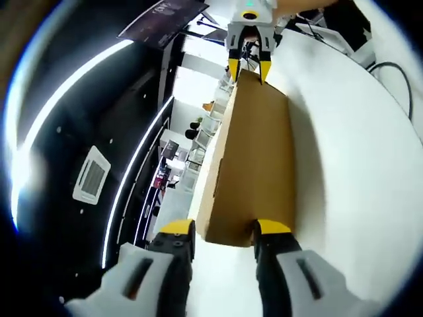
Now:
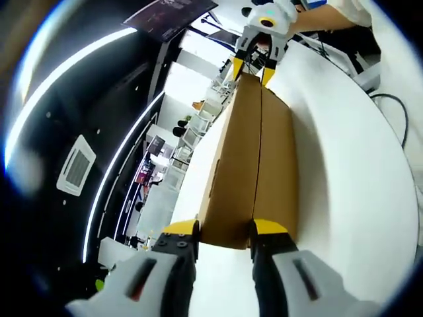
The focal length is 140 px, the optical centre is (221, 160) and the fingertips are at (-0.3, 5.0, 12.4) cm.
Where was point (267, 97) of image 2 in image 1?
[264, 90]
